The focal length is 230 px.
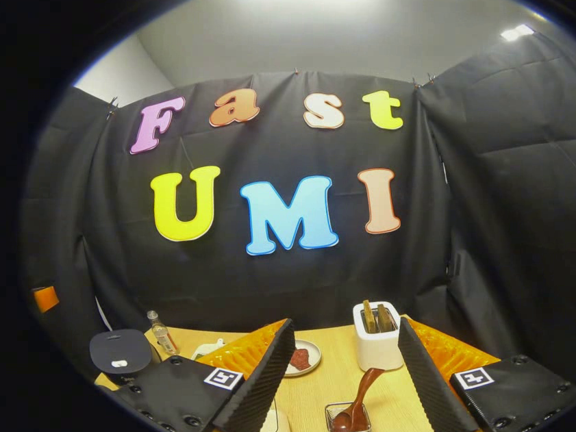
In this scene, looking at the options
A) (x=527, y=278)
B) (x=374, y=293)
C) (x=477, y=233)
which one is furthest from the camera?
(x=374, y=293)

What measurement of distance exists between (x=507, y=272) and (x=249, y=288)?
977mm

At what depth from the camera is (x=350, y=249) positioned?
831 mm

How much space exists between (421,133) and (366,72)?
1.594 feet

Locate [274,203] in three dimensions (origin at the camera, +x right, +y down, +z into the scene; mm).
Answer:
(-51, -53, 845)

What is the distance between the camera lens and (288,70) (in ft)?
3.05

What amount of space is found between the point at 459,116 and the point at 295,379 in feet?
4.02

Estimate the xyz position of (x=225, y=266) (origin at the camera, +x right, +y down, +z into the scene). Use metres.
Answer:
(-0.255, 0.217, 0.834)

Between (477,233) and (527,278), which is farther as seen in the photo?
(477,233)

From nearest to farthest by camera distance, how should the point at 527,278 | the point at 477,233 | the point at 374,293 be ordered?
1. the point at 527,278
2. the point at 477,233
3. the point at 374,293

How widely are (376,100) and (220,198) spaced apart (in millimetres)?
860

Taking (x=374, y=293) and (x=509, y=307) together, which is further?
(x=374, y=293)

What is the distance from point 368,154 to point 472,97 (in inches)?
21.75

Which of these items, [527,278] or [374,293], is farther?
[374,293]

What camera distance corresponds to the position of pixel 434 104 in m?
0.78

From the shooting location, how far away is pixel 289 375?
452mm

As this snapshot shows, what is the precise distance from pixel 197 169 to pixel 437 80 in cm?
120.9

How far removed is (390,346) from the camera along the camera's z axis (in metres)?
0.39

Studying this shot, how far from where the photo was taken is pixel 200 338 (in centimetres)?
71.4

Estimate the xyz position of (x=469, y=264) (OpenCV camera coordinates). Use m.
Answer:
(0.738, 0.226, 0.668)

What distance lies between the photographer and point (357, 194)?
84.7 centimetres

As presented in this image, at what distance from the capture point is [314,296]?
0.82m

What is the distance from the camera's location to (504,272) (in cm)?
46.5
